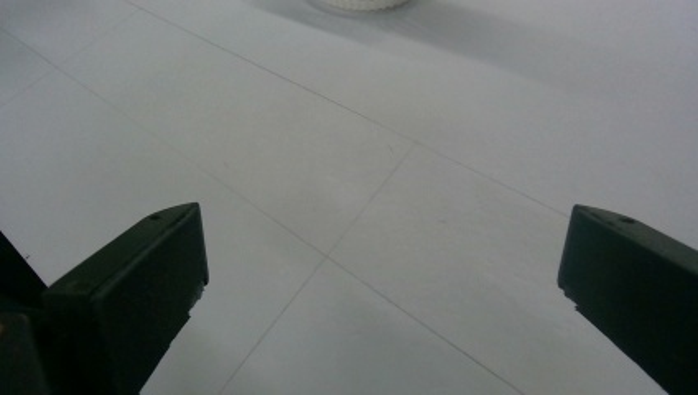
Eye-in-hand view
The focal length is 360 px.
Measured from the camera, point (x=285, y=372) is 6.8 inches away.
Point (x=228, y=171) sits 9.2 inches from the camera.
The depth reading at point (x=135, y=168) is 9.6 inches.
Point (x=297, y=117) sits 9.9 inches from the camera.
